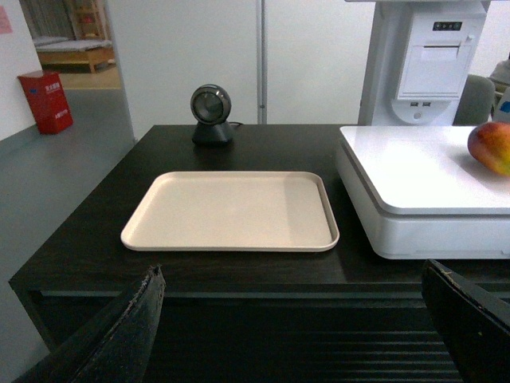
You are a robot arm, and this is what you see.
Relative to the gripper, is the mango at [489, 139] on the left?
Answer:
No
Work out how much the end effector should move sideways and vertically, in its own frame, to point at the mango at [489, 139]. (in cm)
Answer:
Aligning the claw with the mango at [489, 139] in the tool frame takes 28.9 cm to the right and 7.4 cm down.
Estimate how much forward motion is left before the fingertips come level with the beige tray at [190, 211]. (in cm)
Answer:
I'd say 35.5 cm.
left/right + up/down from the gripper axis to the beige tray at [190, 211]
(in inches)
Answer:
It's 4.8 in to the left and 8.1 in down in the gripper's frame.
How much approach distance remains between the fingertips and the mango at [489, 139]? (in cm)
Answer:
About 32.1 cm, forward only.
